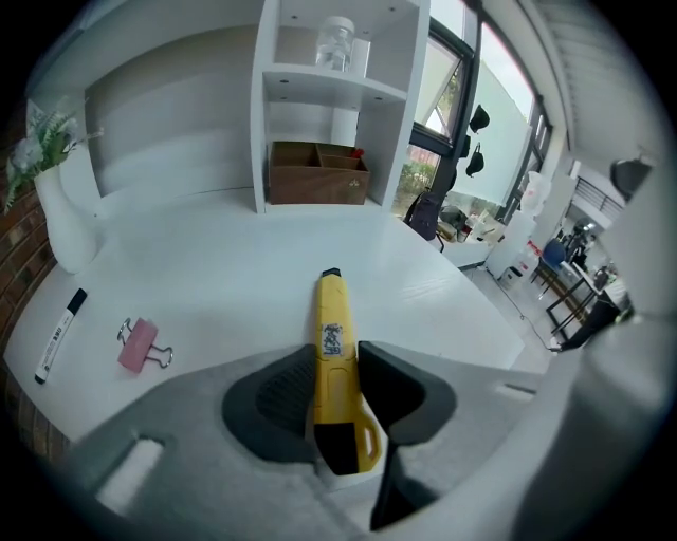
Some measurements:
Q: The yellow utility knife near column 332, row 349 to point column 274, row 380, how far?
A: about 0.051 metres
Q: How far away from the viewer does point column 469, row 318 sit?
A: about 0.148 metres
Q: Range to the yellow utility knife near column 332, row 349?
A: about 0.103 metres
Q: I want to know how far point column 274, row 380 is from the camera.
A: about 0.058 metres
Q: Could you estimate how far point column 331, row 164 is from the camera?
A: about 0.303 metres
Q: If you measured from the camera, would point column 353, row 217 or point column 468, row 334 be closer?
A: point column 468, row 334
Q: I want to know how far point column 224, row 257 is from the camera.
A: about 0.175 metres
Q: please estimate depth for point column 447, row 253
A: about 1.208 metres
